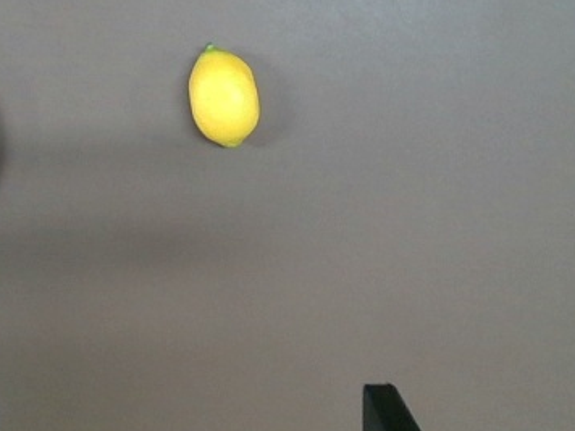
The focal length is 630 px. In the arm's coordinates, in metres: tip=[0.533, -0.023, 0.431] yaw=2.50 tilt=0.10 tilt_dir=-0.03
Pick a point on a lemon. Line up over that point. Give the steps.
Lemon: pixel (223, 91)
Where the gripper would land: (245, 148)
Offset right in the image ≈ -0.016 m
Offset up in the image ≈ 0.058 m
Image right, in the arm's axes = (cos(yaw), sin(yaw)) = (cos(2.50), sin(2.50)) = (-0.801, 0.598)
Image up, in the arm's axes = (-sin(yaw), cos(yaw)) = (-0.598, -0.801)
Move = offset right × image right + offset up × image up = -0.016 × (-0.801, 0.598) + 0.058 × (-0.598, -0.801) = (-0.022, -0.056) m
Goal = tip + move = (0.533, -0.023) + (-0.022, -0.056) = (0.511, -0.079) m
Length of the move = √((-0.022)² + (-0.056)²) = 0.060 m
Already lined up (within 0.02 m)? 0.060 ≥ 0.02, so no
